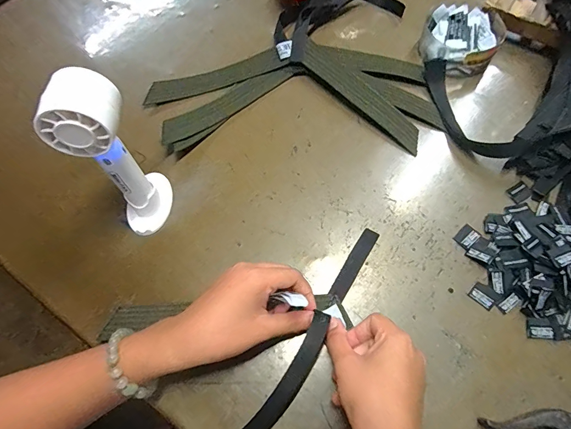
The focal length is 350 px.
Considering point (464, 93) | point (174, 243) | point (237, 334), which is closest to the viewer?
point (237, 334)

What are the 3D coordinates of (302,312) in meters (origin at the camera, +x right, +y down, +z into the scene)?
(0.016, 0.089, 0.321)

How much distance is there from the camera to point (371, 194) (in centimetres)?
38.6

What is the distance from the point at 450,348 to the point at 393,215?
141 millimetres

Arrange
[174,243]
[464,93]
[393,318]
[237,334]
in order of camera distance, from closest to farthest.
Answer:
[237,334] < [393,318] < [174,243] < [464,93]

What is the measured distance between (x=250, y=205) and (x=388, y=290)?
172mm

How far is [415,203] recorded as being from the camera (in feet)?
1.236

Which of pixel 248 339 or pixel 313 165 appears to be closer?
pixel 248 339

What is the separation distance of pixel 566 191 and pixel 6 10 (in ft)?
2.594

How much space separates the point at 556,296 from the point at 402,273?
0.141m

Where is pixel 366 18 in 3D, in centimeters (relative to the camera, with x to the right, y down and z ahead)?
(11.6, -27.8, 49.5)

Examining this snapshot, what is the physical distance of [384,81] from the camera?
443mm

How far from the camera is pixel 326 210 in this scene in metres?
0.384

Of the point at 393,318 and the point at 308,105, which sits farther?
the point at 308,105

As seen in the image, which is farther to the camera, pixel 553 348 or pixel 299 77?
pixel 299 77

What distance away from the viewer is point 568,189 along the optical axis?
1.174 ft

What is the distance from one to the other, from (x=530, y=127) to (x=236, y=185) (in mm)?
341

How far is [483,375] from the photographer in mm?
305

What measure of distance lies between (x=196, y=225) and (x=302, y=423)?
0.219m

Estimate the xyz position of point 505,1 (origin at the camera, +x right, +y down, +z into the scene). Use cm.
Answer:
(28.4, -27.4, 43.3)

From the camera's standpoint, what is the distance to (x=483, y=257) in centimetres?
33.7

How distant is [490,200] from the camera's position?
1.214 ft

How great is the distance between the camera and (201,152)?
16.84 inches
